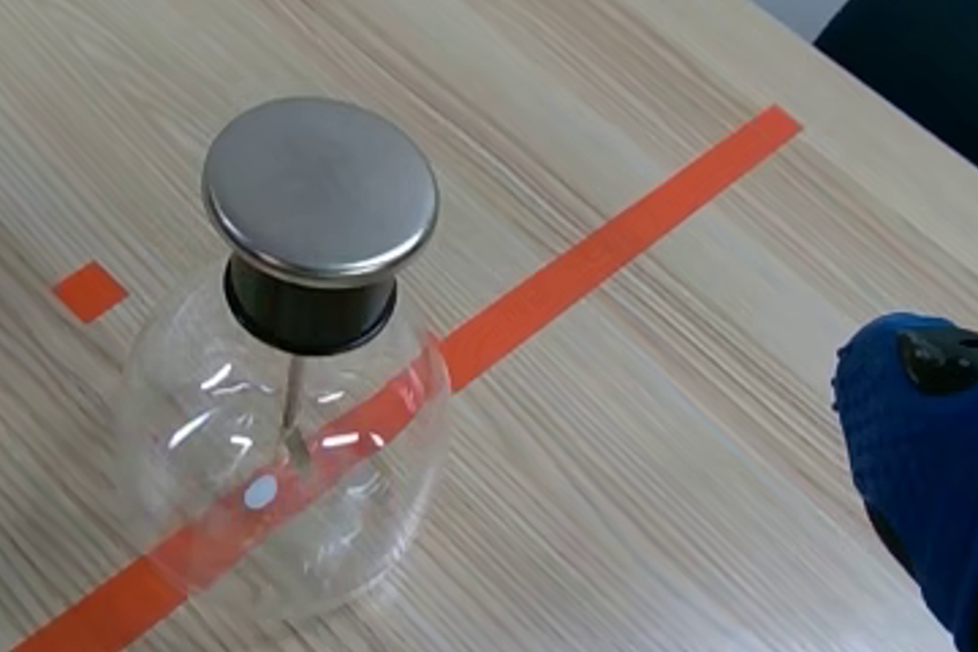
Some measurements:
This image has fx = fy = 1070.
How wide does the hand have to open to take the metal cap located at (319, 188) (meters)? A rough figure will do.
Somewhere near 0.05 m.
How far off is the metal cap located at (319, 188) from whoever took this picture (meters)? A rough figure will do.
About 0.22 m from the camera.
